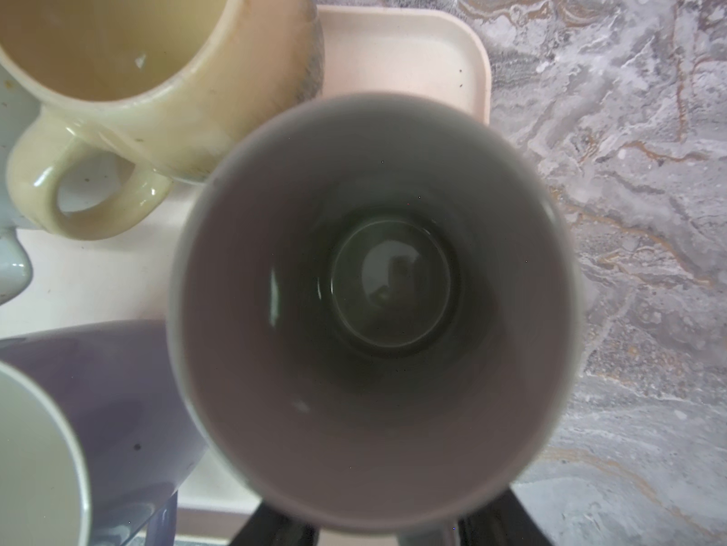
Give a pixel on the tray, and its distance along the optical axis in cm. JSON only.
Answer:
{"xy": [420, 42], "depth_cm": 16.4}

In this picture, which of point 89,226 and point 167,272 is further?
point 167,272

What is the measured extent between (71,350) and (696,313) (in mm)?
291

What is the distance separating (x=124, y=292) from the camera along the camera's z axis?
190 millimetres

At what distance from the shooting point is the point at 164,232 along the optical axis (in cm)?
18.6

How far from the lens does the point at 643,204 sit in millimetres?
157

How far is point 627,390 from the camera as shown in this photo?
16.1cm

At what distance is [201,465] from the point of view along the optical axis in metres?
0.188

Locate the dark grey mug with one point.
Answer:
[374,292]

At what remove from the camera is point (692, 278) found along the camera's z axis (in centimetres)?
15.5

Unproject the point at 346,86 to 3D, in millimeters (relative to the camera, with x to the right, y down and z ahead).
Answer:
(-9, -98, 171)

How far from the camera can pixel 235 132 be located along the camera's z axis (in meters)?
0.109

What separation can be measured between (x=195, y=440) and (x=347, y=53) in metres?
0.200

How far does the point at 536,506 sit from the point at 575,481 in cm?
2.6

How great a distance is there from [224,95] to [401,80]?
106mm

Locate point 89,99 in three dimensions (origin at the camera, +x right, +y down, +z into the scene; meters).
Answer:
(-0.087, -0.052, 0.104)

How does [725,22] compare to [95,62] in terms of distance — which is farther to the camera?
[725,22]

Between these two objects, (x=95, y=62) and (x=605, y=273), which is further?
(x=605, y=273)

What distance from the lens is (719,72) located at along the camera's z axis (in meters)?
0.150
